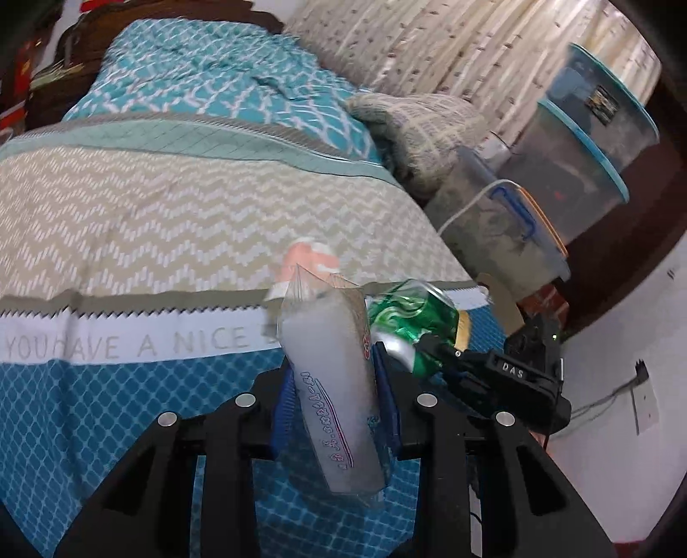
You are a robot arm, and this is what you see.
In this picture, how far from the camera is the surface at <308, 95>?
0.808 metres
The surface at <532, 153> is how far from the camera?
0.498 metres
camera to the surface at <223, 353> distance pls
0.194 metres
